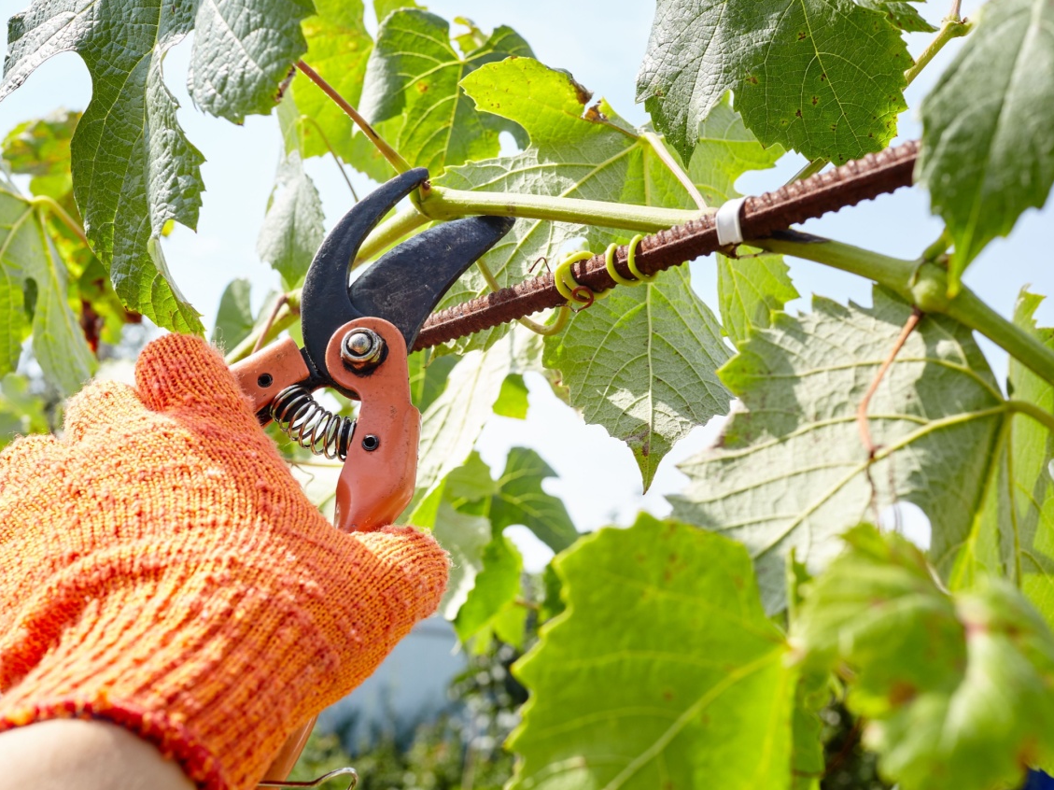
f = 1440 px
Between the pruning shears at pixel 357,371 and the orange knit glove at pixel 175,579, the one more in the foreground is the orange knit glove.
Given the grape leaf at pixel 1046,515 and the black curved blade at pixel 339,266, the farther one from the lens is the black curved blade.
